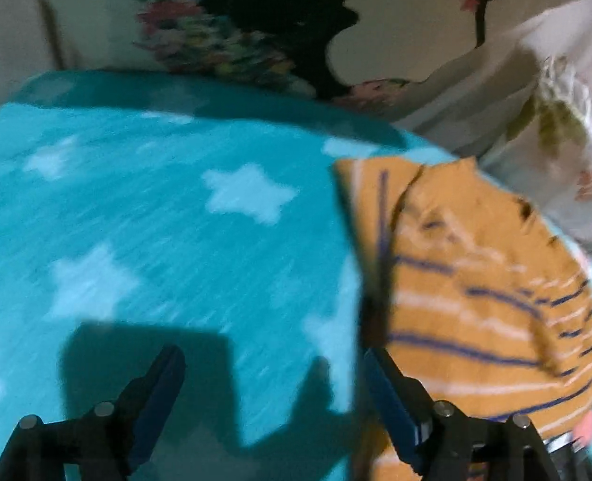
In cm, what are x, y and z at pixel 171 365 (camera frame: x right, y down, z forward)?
(-4.4, 4.4, 9.0)

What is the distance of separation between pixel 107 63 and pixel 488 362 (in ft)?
1.397

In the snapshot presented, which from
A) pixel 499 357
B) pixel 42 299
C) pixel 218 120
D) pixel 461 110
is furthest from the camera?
pixel 461 110

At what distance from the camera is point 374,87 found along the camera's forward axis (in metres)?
0.231

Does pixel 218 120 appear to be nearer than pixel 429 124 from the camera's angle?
Yes

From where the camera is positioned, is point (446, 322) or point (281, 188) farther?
point (281, 188)

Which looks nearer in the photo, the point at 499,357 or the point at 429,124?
the point at 499,357

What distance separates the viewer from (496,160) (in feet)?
1.086

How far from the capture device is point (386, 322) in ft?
0.524

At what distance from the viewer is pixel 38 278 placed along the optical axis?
12.6 cm

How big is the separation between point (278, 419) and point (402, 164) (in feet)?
0.706

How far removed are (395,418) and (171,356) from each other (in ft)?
0.265

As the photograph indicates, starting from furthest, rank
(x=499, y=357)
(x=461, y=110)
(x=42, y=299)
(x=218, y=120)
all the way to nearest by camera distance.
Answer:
(x=461, y=110), (x=218, y=120), (x=499, y=357), (x=42, y=299)

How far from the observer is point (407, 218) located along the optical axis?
19.1cm

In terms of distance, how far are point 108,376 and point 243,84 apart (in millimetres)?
257

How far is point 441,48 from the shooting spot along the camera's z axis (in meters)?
0.170

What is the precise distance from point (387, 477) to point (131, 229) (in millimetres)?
211

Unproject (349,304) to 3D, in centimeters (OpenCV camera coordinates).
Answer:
(3.5, 4.1, 18.1)

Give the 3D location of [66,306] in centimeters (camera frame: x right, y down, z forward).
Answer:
(-13.2, 3.5, 12.7)

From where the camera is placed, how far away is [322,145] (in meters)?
0.242

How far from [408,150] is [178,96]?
0.759ft

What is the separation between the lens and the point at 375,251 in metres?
0.186

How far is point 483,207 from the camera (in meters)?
0.260
